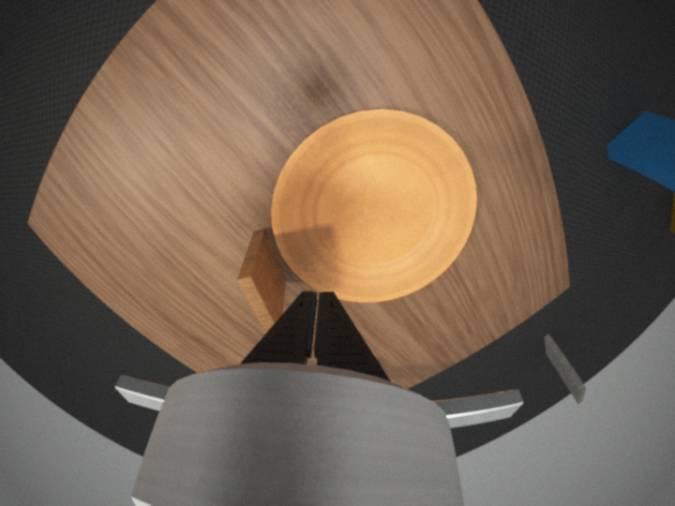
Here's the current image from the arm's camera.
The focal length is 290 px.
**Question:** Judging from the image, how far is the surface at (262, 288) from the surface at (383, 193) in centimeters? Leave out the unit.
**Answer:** 17

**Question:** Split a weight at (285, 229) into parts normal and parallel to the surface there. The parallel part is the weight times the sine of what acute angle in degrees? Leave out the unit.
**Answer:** 16

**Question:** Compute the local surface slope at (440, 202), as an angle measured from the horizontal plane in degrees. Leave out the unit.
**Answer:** 18

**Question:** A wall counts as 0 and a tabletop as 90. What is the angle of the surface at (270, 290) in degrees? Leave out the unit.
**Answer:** 0

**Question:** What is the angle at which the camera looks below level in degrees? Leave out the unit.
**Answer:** 58

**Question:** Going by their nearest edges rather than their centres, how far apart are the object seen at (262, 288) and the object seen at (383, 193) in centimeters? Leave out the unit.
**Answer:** 1

